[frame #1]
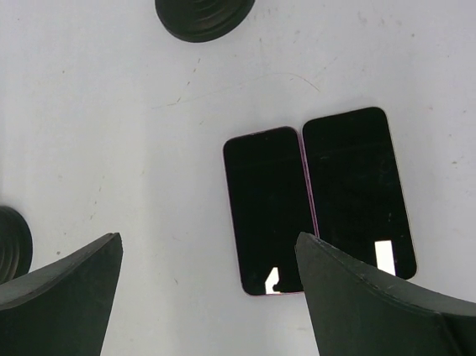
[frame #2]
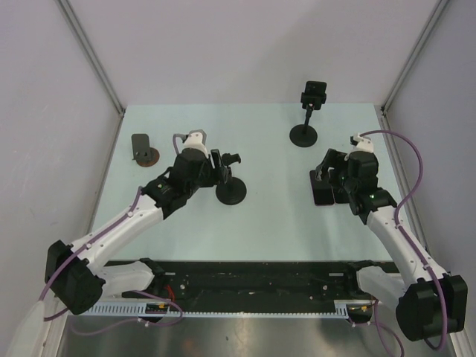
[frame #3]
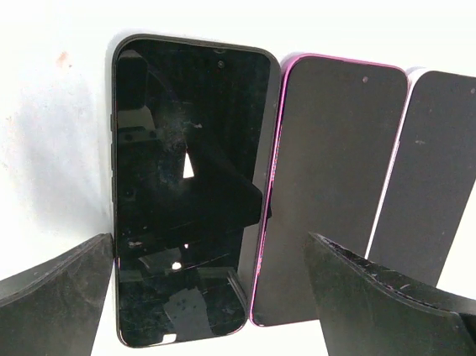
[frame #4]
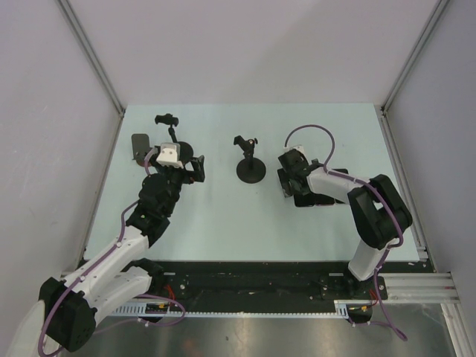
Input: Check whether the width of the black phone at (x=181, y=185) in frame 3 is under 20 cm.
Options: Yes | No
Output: Yes
